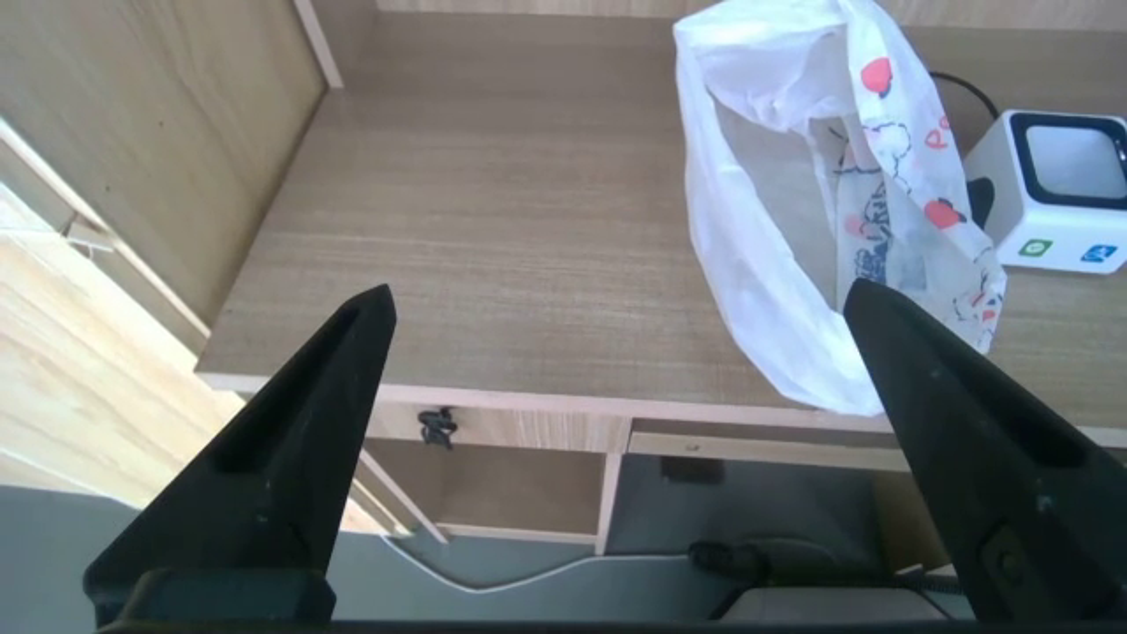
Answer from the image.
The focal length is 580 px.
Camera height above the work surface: 0.36m
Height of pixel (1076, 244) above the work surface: 0.03m
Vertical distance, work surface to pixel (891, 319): 0.27m
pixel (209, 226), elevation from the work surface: 0.03m
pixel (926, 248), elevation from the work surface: 0.03m
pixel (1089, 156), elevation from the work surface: 0.06m
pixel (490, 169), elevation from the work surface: 0.00m
